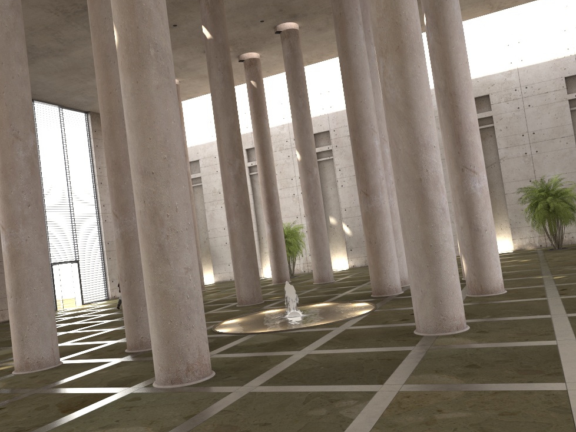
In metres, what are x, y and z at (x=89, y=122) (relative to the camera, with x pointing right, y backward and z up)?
(-11.07, -29.15, 5.20)

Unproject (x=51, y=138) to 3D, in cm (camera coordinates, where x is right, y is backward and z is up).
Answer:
(-1214, -2687, 398)

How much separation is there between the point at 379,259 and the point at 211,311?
551 centimetres

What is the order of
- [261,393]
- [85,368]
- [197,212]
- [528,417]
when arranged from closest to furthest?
[528,417] < [261,393] < [85,368] < [197,212]

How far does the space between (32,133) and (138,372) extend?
529 centimetres

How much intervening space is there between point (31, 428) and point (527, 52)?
79.9ft

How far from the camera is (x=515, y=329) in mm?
7817

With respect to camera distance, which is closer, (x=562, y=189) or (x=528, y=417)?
(x=528, y=417)

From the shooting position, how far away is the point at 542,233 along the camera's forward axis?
23.4 metres

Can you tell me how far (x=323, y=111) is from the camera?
90.9ft

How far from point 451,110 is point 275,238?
41.5 ft

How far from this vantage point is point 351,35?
561 inches

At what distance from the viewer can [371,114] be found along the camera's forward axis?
14.2 metres

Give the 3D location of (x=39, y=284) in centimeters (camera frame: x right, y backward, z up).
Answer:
(-474, -1001, -131)

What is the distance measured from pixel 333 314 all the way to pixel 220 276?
759 inches

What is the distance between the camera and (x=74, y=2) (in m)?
17.2

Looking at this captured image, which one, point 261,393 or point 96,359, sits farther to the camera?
point 96,359

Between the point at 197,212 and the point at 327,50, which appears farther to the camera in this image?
the point at 197,212

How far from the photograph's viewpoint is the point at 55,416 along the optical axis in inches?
257

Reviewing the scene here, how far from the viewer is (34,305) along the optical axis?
9.91m

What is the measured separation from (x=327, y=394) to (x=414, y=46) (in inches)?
222

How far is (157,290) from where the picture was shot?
7269 mm

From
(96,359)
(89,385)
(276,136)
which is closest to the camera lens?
(89,385)
